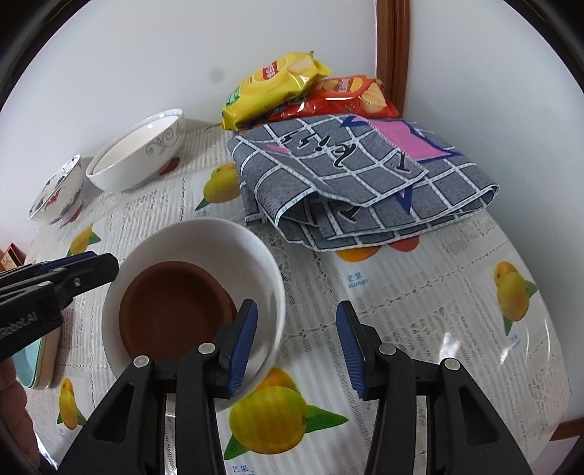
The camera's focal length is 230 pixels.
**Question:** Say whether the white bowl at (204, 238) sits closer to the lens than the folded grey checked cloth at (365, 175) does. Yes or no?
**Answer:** yes

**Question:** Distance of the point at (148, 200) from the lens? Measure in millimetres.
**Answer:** 252 millimeters

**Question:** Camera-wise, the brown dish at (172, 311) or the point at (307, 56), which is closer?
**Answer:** the brown dish at (172, 311)

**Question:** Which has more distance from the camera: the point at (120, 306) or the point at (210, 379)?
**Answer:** the point at (120, 306)

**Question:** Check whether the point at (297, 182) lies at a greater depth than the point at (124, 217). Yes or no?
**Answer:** no

